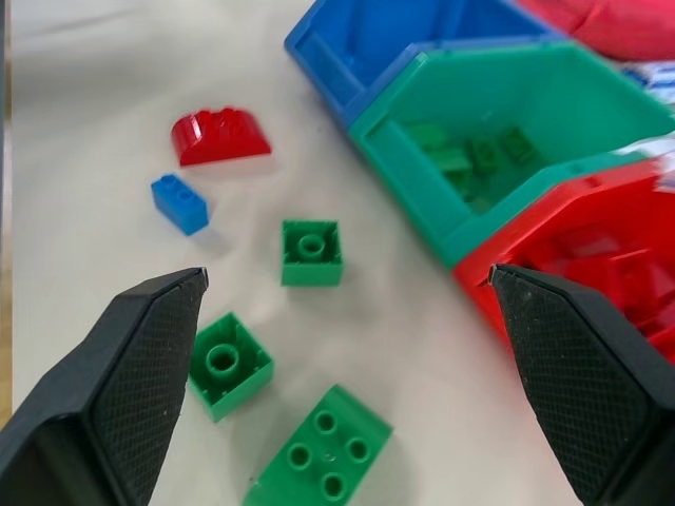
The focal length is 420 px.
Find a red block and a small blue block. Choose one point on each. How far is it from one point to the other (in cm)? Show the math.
Red block: at (207, 136), depth ≈ 26.1 cm
Small blue block: at (179, 202), depth ≈ 22.2 cm
Offset across the image ≈ 4.6 cm
Depth offset = 26.1 − 22.2 = 3.9 cm
Straight-line distance = √(offset across the image² + depth offset²) = √(4.6² + 3.9²) = 6.0 cm
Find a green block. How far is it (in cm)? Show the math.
Location: (230, 366)
Opposite edges: (192, 388), (256, 341)
Size in the image = √((256 − 192)² + (388 − 341)²) = 79 px
Actual size ≈ 3.0 cm
Depth = focal length × actual size ÷ size in the image = 420 × 3.0 ÷ 79 = 15.9 cm
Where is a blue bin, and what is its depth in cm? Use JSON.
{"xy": [350, 44], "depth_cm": 33.9}
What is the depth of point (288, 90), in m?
0.34
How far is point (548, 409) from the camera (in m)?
0.08
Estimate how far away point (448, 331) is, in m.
0.21
